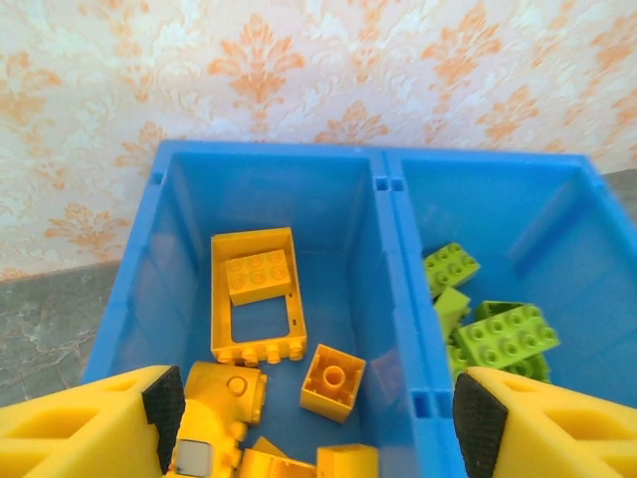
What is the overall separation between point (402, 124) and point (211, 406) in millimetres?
246

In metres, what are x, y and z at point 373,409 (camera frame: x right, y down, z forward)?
(0.036, 0.101, 0.232)

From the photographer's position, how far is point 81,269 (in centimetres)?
32.7

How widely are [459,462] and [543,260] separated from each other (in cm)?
21.3

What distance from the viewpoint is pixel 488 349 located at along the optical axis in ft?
0.82

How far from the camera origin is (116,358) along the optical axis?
177 millimetres

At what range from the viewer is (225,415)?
232mm

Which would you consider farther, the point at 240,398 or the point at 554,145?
the point at 554,145

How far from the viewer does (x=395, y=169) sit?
26.1 centimetres

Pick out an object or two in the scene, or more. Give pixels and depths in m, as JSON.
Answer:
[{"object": "divider", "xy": [383, 259], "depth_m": 0.225}]

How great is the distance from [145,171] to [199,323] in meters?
0.12

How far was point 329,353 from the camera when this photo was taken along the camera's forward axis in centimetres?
25.0

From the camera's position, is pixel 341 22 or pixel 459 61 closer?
pixel 341 22

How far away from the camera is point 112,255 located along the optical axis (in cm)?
33.4

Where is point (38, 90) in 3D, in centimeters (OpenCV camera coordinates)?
(-15.7, -8.5, 22.1)

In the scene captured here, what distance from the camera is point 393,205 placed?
0.24m

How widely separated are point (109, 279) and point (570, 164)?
366 millimetres

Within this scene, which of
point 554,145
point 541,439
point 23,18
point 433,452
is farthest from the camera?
point 554,145
